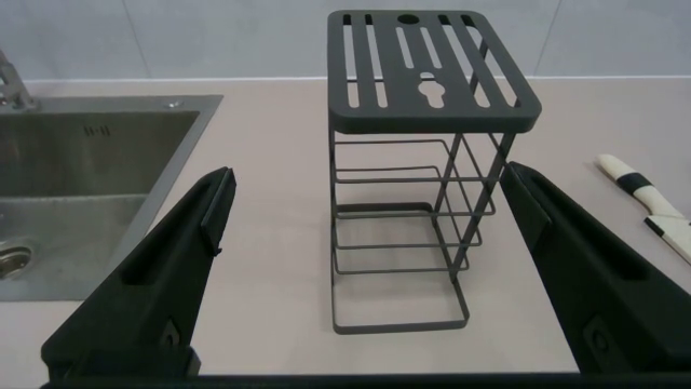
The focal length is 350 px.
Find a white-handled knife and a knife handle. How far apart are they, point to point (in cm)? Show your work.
White-handled knife: at (665, 220), depth: about 37.3 cm
Knife handle: at (629, 178), depth: about 41.7 cm
Offset across the image: about 4.8 cm
Depth offset = 41.7 - 37.3 = 4.4 cm
Distance = sqrt(offset across the image^2 + depth offset^2) = sqrt(4.8^2 + 4.4^2) = 6.5 cm
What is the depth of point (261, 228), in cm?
38.3
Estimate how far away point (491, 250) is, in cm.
35.7
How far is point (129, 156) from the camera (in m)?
0.609
